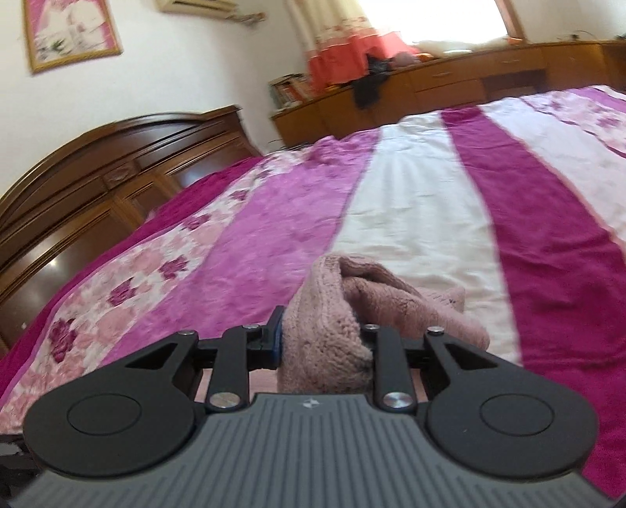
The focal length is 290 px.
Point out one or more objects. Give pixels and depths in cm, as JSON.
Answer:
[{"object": "dark wooden headboard", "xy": [98, 168], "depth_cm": 97.4}, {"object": "low wooden cabinet", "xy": [450, 86], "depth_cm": 170.6}, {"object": "bedspread", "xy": [411, 219], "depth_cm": 49.4}]

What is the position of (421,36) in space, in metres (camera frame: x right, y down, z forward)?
(0.934, -1.781, 1.906)

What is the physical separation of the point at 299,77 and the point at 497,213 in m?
2.389

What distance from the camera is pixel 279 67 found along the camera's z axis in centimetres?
234.9

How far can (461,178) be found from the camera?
536 mm

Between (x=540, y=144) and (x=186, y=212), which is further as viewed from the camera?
(x=186, y=212)

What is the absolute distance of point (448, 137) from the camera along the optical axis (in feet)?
2.647

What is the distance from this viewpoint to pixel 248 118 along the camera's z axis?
2066mm

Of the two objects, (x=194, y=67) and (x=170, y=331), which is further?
(x=194, y=67)

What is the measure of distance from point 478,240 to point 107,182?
1.316m

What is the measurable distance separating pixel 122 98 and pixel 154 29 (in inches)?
24.80

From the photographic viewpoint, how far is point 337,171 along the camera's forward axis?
945 millimetres

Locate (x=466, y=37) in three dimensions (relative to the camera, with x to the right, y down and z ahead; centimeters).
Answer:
(123.6, -166.9, 167.0)

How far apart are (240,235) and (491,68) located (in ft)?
6.784

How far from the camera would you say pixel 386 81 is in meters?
1.860

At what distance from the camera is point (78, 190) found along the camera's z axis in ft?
2.895

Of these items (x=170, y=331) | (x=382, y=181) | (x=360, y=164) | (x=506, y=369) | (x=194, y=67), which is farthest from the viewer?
(x=194, y=67)

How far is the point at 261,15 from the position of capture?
2.113 meters
